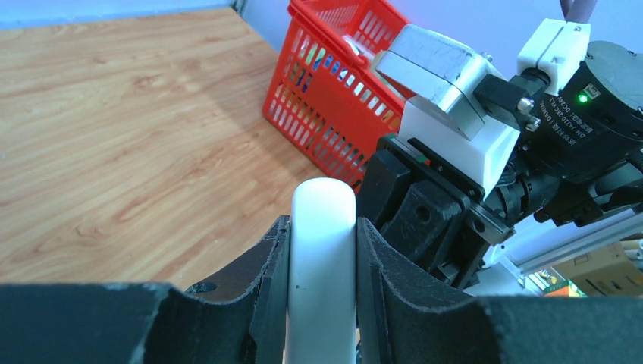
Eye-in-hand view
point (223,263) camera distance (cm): 46
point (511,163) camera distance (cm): 20
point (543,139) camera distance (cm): 18
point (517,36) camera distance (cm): 62
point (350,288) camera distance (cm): 12
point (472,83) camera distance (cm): 12
